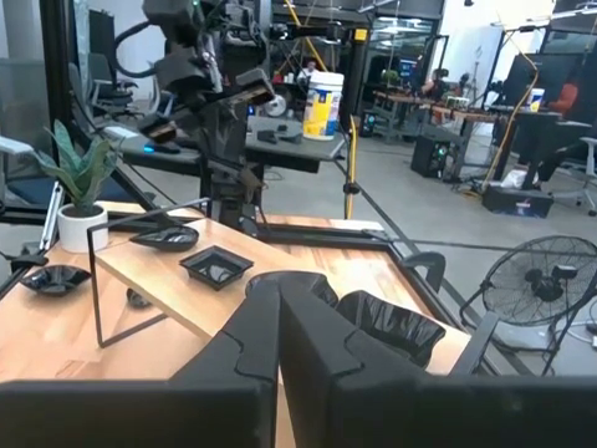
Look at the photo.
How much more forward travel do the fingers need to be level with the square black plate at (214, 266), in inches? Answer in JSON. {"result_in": 12.4}
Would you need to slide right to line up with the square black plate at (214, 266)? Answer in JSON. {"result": false}
